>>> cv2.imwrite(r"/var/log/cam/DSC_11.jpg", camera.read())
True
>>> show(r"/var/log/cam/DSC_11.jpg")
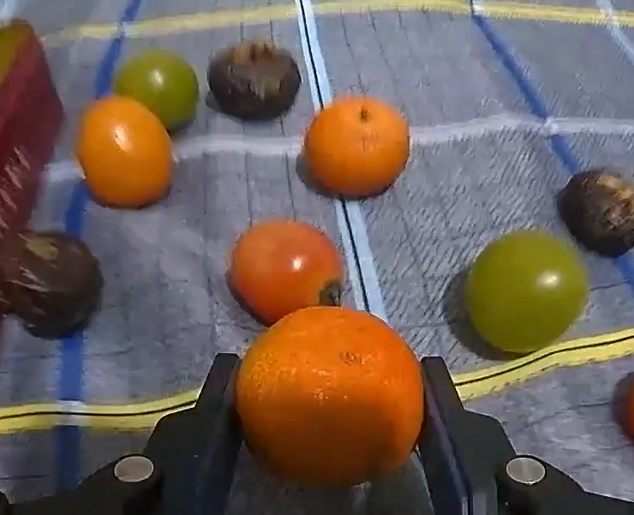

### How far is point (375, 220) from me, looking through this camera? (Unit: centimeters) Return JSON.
{"answer_cm": 18.1}

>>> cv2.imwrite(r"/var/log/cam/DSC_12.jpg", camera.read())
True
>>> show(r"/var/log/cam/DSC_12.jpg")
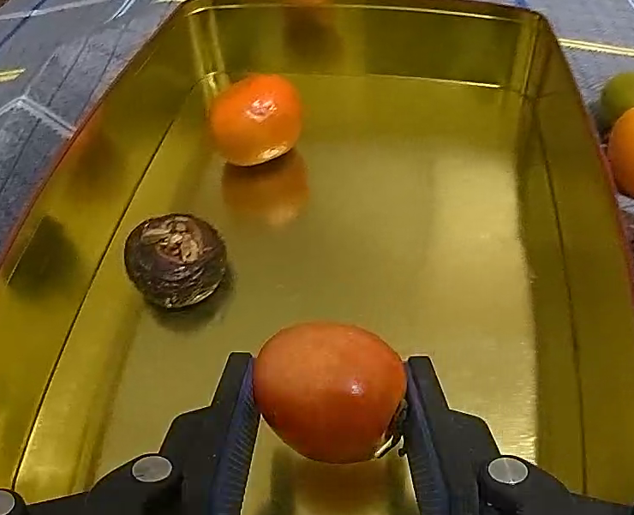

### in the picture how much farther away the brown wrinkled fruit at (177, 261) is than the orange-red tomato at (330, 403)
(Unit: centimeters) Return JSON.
{"answer_cm": 6.9}

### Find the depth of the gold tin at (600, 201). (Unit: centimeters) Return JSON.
{"answer_cm": 14.1}

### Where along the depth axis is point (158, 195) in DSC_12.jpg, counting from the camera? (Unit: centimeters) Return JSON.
{"answer_cm": 21.3}

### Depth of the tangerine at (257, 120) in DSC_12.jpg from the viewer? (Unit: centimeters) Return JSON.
{"answer_cm": 19.5}

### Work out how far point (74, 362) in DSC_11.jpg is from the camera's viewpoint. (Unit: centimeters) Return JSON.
{"answer_cm": 14.6}

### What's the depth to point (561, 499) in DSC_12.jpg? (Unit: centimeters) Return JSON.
{"answer_cm": 6.8}

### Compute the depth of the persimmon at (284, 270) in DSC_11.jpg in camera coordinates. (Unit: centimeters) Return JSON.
{"answer_cm": 14.0}

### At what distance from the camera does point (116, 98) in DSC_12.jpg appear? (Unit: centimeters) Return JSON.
{"answer_cm": 18.9}

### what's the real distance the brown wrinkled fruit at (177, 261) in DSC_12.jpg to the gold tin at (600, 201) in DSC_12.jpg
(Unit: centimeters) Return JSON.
{"answer_cm": 13.3}

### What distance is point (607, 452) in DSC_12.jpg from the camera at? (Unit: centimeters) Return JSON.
{"answer_cm": 11.2}

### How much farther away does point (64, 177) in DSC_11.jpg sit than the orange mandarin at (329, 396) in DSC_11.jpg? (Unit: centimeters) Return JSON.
{"answer_cm": 9.8}

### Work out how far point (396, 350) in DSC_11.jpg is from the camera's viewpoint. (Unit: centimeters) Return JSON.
{"answer_cm": 10.2}

